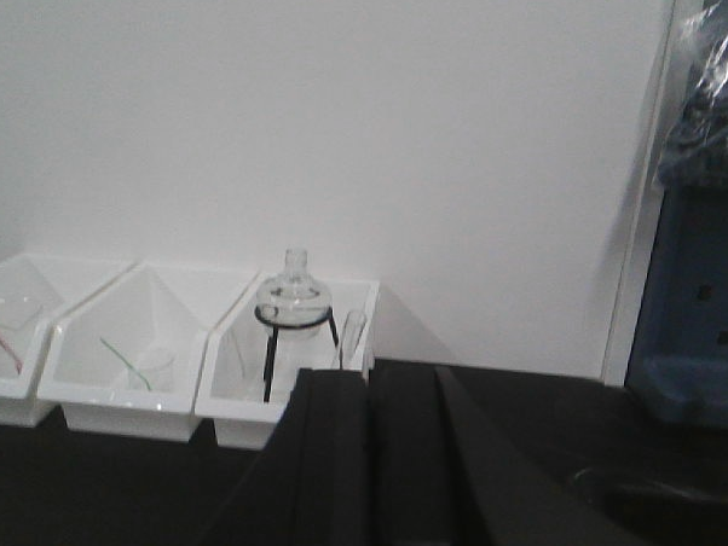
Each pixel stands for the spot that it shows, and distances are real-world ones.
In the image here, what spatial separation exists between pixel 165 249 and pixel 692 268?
0.641 m

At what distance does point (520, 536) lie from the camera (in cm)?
6.6

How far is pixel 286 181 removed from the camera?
73.1cm

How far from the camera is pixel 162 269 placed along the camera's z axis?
0.779m

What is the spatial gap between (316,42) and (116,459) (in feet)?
1.590

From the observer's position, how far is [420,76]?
0.671m

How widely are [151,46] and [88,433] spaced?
0.433 metres

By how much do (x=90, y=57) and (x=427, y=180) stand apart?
42.2 cm

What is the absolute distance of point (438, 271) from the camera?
0.751 metres

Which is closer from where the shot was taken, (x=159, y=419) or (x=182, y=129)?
(x=159, y=419)

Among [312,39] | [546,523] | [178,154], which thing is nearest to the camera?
[546,523]

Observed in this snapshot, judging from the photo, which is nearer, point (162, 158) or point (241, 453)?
point (241, 453)

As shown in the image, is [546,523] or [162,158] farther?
[162,158]

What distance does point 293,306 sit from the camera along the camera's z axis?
1.987 ft

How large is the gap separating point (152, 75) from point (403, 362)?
0.475 meters

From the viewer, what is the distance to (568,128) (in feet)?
2.213

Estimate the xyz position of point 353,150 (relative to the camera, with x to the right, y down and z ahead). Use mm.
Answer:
(-12, -147, 709)

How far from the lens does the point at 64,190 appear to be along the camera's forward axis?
765mm

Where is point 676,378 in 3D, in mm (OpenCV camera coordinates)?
(356, 120, 685)

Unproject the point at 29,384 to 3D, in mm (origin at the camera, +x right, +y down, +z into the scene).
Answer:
(-324, 108, 592)

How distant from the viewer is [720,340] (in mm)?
710

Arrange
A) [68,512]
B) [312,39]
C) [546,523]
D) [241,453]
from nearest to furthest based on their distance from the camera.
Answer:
[546,523] → [68,512] → [241,453] → [312,39]

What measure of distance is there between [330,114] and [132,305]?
33.4 centimetres
